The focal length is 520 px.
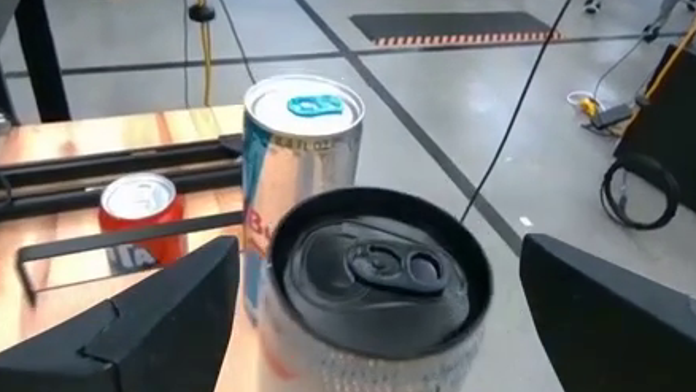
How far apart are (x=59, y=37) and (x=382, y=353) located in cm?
300.7

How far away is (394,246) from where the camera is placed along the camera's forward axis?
133 millimetres

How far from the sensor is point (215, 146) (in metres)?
0.634

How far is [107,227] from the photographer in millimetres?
387

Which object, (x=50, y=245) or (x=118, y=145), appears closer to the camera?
(x=50, y=245)

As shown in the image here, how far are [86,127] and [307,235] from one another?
63.6cm

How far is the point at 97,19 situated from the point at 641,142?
278.3 cm

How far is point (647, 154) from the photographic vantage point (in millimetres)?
2077

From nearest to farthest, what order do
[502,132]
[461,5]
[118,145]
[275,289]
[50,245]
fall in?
[275,289]
[50,245]
[118,145]
[502,132]
[461,5]

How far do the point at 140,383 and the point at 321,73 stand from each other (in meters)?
2.640

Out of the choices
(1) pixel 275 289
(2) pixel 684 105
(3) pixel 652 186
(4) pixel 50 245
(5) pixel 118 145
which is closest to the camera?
(1) pixel 275 289

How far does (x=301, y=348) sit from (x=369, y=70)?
8.840 ft

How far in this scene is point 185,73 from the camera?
8.012 feet

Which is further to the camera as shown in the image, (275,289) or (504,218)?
(504,218)

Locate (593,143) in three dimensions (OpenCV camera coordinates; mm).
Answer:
(1143, -246, 2409)

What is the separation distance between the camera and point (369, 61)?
9.193ft

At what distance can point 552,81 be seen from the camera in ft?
9.457

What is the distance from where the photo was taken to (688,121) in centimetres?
192.2

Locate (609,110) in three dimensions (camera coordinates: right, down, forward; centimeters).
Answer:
(126.5, -41.7, 249.4)

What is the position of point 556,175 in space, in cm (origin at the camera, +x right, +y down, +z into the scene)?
(87.9, -8.9, 218.6)

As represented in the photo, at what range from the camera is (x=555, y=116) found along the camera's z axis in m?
2.575

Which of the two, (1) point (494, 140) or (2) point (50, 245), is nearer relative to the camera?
(2) point (50, 245)

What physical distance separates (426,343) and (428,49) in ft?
10.046
